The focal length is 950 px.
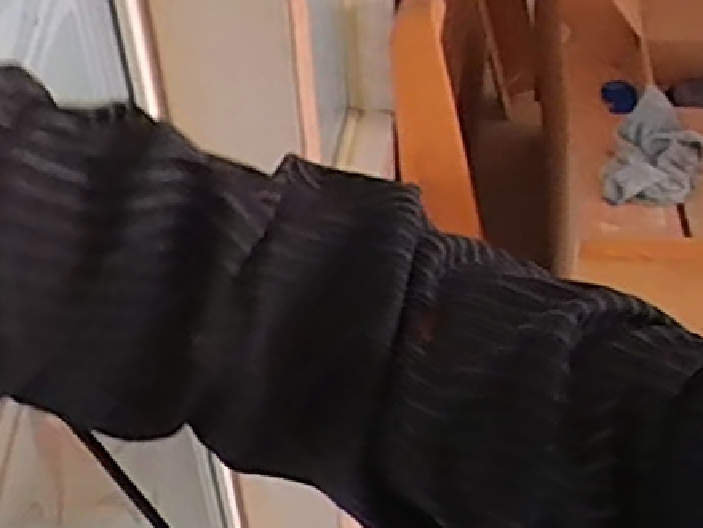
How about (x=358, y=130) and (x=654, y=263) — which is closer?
(x=654, y=263)

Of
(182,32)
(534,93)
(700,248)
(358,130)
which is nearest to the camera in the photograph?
(182,32)

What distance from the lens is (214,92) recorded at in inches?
27.29

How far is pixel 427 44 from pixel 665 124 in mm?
351

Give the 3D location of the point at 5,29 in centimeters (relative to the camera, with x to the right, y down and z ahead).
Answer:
(-18.7, -12.6, 51.6)

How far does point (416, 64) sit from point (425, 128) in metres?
0.109

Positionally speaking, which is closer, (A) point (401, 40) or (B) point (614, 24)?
(A) point (401, 40)

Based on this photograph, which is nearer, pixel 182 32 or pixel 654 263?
pixel 182 32

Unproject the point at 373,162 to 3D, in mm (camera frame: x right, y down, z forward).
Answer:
(33, -155, 1458)

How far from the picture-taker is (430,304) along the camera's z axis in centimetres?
30.4

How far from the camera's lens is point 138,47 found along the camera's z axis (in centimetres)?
68.2

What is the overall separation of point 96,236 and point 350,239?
0.274 feet

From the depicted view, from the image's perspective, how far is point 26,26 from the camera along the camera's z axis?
1.788 ft

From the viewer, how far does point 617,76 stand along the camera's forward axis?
5.741 ft

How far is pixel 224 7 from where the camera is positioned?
650mm

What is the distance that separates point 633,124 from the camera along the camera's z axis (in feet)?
4.464

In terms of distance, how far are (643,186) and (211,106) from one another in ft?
2.605

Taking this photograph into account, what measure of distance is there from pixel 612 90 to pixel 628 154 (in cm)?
30.0

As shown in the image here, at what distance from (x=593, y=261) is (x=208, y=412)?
40.30 inches

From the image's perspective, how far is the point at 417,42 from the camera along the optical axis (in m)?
1.327

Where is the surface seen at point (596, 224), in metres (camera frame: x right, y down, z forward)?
(0.330, -0.053, 1.281)

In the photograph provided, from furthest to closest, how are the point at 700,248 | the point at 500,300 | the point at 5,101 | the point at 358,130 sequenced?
1. the point at 358,130
2. the point at 700,248
3. the point at 500,300
4. the point at 5,101

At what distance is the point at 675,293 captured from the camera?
131.2cm
